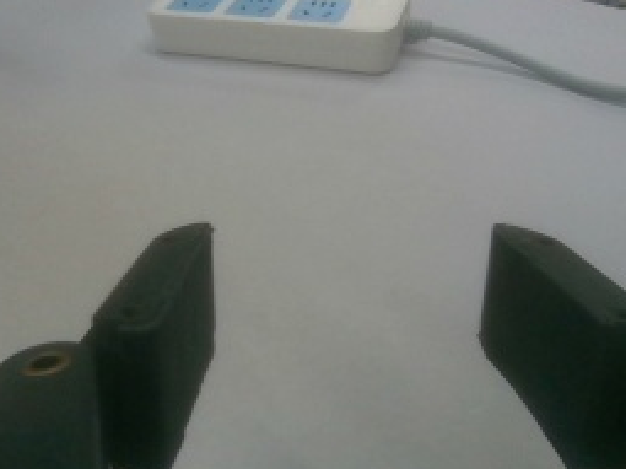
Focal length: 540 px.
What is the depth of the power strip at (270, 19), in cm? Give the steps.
Actual size: about 16.4 cm
Edges: (150, 9), (400, 30)
Size in the image = sqrt((400 - 150)^2 + (30 - 9)^2) = 251 px
Depth = focal length * actual size / size in the image = 540 * 16.4 / 251 = 35.3 cm
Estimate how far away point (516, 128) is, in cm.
28.7
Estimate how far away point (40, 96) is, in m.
0.338
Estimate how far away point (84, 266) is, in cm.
23.6
